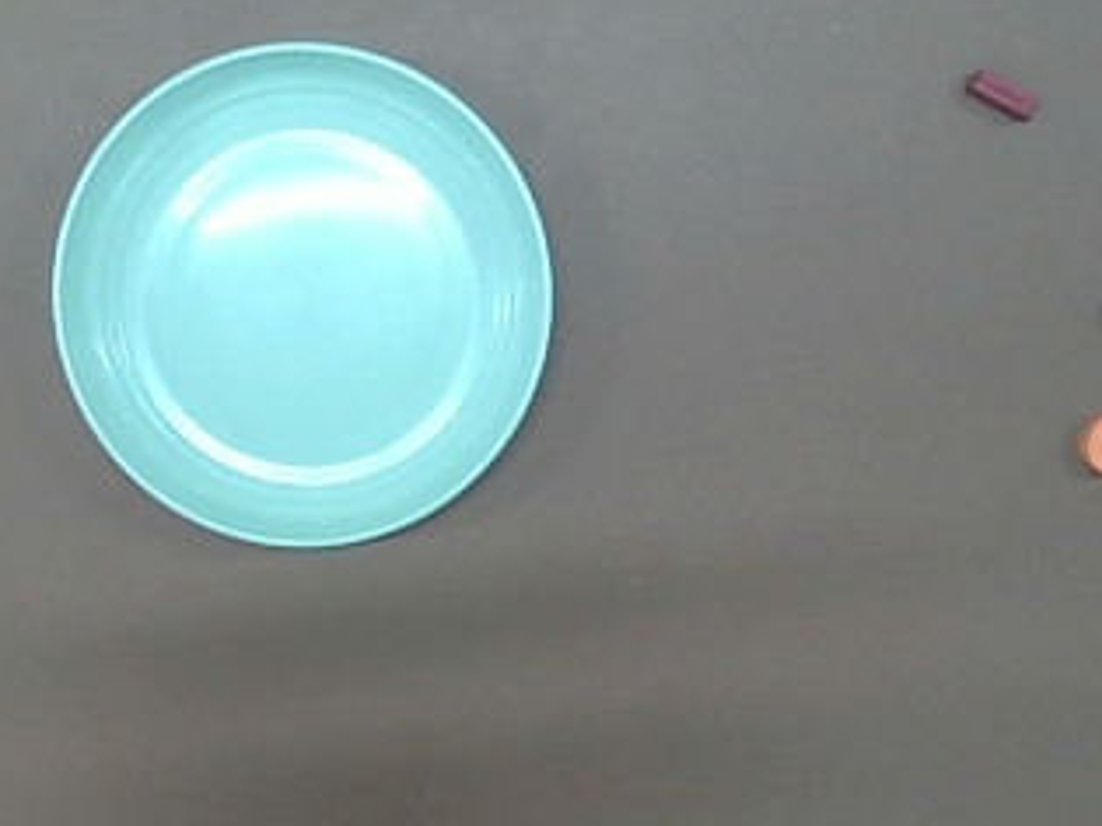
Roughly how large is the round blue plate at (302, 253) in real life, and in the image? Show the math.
True span ≈ 19.5 cm
Edges: (302, 47), (302, 544)
Apparent span = 544 − 47 = 497 px
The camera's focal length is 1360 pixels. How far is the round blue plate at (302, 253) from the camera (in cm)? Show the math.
Distance = focal length × true span / apparent span = 1360 × 19.5 / 497 = 53.4 cm
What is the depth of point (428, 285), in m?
0.550
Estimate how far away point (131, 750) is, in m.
0.589
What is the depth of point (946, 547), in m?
0.568
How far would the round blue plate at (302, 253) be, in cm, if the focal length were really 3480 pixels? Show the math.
Distance = focal length × true span / apparent span = 3480 × 19.5 / 497 = 136.5 cm
